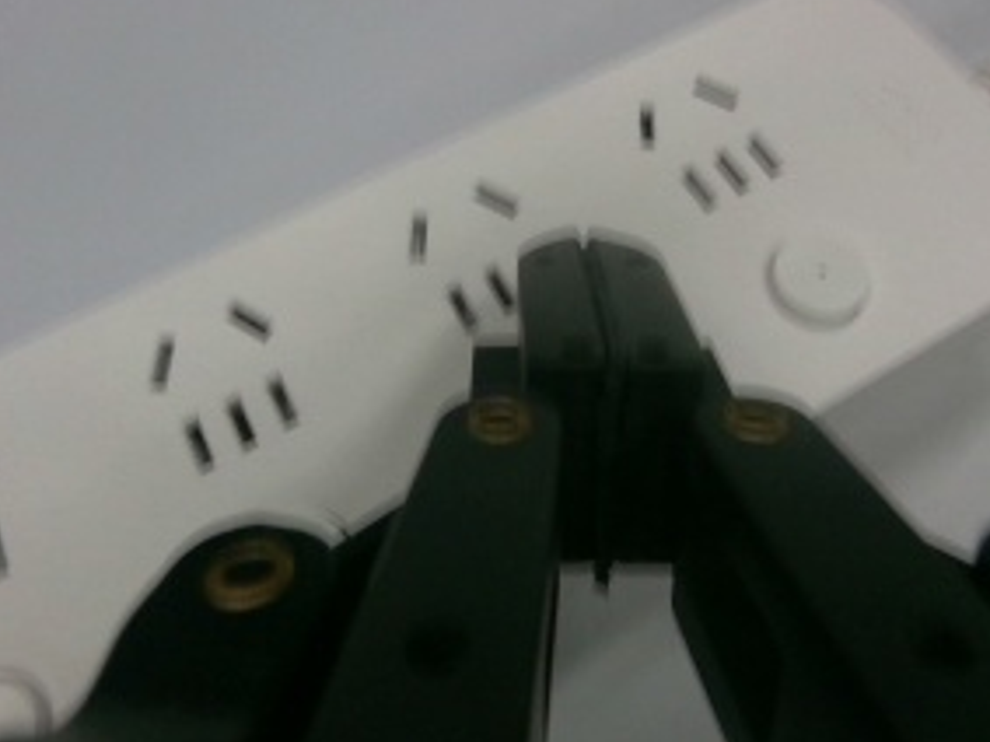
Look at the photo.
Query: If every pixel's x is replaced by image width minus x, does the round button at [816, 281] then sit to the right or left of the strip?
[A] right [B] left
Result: B
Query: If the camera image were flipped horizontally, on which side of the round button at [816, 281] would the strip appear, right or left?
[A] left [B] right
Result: B
